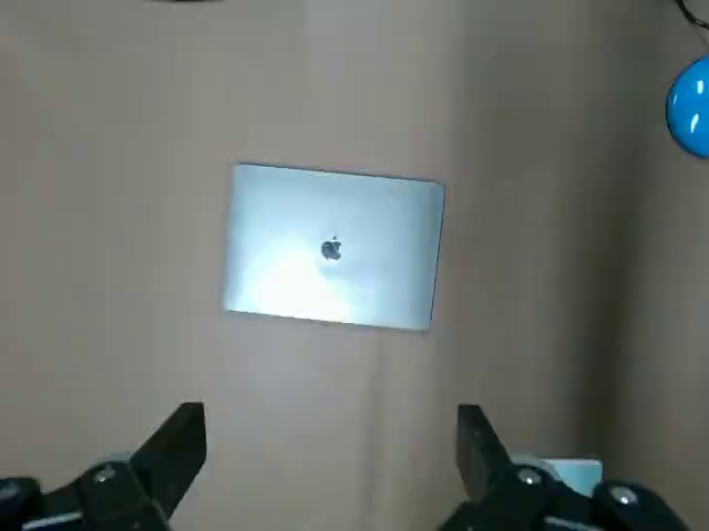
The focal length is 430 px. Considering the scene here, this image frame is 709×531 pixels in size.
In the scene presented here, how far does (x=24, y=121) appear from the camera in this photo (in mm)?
631

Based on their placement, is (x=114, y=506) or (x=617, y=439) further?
(x=617, y=439)

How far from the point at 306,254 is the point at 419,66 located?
1.027 ft

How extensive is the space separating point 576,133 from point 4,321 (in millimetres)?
897

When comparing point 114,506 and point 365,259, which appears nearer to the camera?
point 114,506

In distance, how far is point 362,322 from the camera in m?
0.637

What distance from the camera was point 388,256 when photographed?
2.060 feet

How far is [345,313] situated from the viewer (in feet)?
2.088

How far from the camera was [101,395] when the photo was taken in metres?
0.659

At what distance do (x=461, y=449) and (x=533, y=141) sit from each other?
1.895ft

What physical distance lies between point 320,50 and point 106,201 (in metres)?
0.386

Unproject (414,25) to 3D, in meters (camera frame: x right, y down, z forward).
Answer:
(0.083, -0.347, 0.602)

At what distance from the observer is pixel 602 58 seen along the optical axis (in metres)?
0.597

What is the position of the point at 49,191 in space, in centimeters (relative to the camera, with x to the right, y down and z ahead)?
(-46.0, -12.0, 63.8)

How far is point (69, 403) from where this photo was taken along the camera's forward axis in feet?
2.170

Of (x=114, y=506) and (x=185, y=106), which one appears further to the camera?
(x=185, y=106)

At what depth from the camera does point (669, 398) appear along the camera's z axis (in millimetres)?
630

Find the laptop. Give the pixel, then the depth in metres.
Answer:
(334, 246), 0.629 metres
